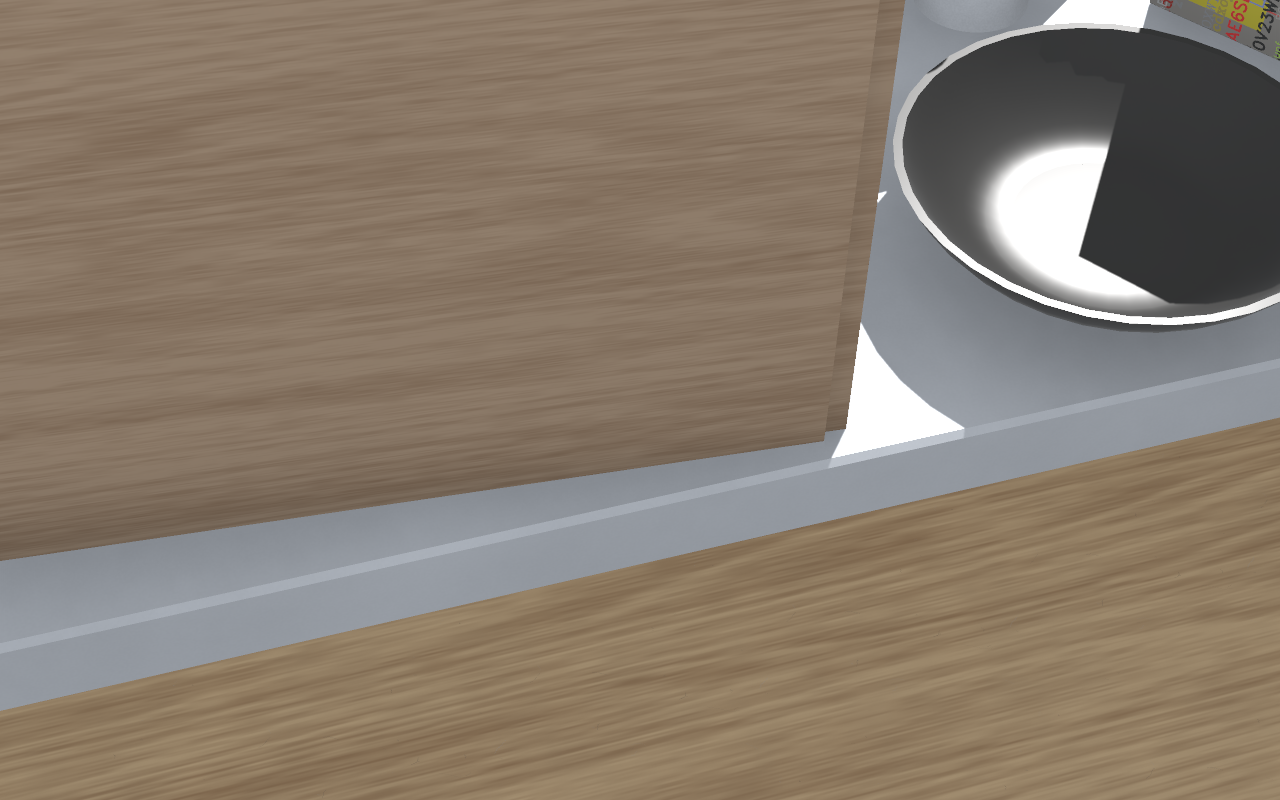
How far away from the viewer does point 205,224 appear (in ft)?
1.58

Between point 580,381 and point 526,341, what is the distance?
0.02 meters

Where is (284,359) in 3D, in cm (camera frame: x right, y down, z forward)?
(-9.4, -1.1, 52.1)

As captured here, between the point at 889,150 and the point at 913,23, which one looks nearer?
the point at 889,150

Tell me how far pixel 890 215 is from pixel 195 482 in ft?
0.82

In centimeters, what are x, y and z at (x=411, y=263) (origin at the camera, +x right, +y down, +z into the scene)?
(-5.9, -3.5, 50.5)

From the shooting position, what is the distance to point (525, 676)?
1.39m

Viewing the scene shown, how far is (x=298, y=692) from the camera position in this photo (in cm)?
137.6

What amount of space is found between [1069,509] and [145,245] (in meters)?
1.11

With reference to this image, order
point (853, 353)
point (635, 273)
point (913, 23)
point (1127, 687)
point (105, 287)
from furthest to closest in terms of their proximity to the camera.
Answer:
point (1127, 687), point (913, 23), point (853, 353), point (635, 273), point (105, 287)

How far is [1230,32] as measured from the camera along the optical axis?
0.72 m

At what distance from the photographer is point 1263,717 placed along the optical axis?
1.37m

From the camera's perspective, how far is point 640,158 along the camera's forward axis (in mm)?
494

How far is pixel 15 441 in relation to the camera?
524 millimetres

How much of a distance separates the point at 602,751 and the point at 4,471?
0.86m

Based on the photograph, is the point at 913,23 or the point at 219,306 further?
the point at 913,23

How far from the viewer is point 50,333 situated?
498 millimetres
